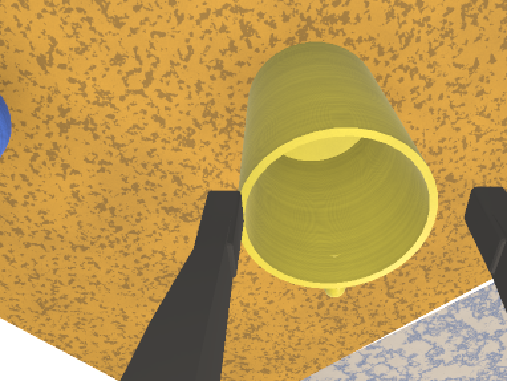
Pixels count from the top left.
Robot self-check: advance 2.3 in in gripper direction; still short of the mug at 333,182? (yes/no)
yes

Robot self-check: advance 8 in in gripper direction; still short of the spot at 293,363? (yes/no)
no

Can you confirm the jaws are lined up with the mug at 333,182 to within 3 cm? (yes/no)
no

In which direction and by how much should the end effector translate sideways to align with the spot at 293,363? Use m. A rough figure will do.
left by 0.02 m

